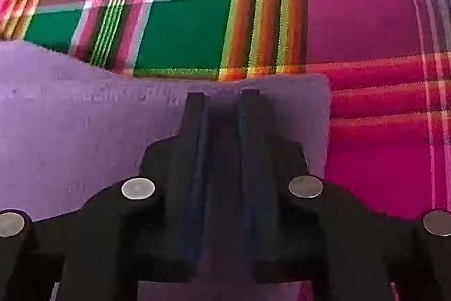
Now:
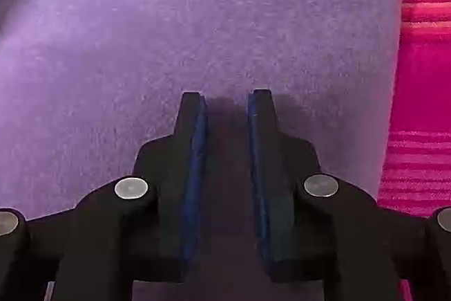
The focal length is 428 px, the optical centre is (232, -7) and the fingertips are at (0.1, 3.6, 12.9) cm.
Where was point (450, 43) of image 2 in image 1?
[399, 145]
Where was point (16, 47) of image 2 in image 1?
out of view
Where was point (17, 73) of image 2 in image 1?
out of view
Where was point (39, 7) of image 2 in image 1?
out of view
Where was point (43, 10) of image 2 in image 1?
out of view
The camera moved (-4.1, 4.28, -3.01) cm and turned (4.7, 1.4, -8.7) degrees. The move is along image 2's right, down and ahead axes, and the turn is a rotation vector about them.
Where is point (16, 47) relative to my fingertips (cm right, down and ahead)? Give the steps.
In image 1: out of view, so can't triangulate
Depth by eye ≈ 16.4 cm
Right of the camera ≈ -9.1 cm
Down from the camera ≈ 2.3 cm
Offset = (right, down, depth) − fingertips = (-9.1, 2.3, 16.4) − (0.1, 3.6, 12.9) = (-9.2, -1.3, 3.5) cm
Would the fingertips close on that exact spot? no
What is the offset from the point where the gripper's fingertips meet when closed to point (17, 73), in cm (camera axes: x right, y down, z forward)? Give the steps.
In image 1: out of view, so can't triangulate
Depth by eye ≈ 15.4 cm
Right of the camera ≈ -8.6 cm
Down from the camera ≈ 3.2 cm
Offset = (right, down, depth) − fingertips = (-8.6, 3.2, 15.4) − (0.1, 3.6, 12.9) = (-8.7, -0.4, 2.5) cm
Would the fingertips close on that exact spot? no
